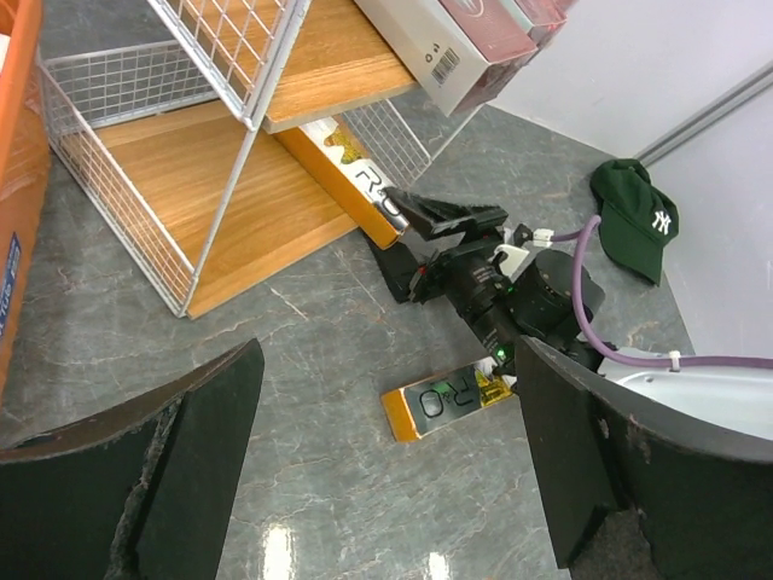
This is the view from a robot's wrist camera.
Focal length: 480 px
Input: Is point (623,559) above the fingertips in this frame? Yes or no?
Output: No
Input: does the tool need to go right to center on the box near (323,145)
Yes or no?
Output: No
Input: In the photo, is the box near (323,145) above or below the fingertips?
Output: Above
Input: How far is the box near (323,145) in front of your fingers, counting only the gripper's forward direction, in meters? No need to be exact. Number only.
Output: 0.34
